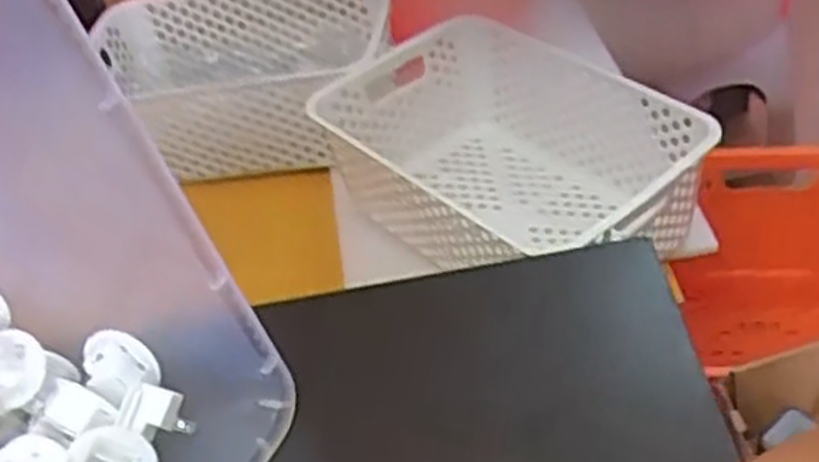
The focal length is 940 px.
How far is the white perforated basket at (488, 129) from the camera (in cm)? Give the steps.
Endpoints: (319, 89), (681, 246)
True size ≈ 33.9 cm
Size in the image = √((681 - 319)² + (246 - 89)²) = 395 px
Distance from the camera = focal length · true size / size in the image = 940 · 33.9 / 395 = 80.7 cm
